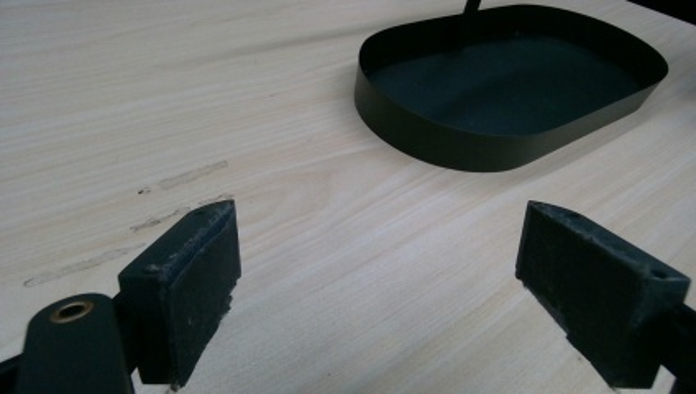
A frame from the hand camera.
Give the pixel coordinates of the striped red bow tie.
This image doesn't seem to have a striped red bow tie in it.

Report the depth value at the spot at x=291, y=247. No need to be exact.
19 cm

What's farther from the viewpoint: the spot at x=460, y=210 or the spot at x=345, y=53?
the spot at x=345, y=53

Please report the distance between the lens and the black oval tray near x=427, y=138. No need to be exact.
23 cm

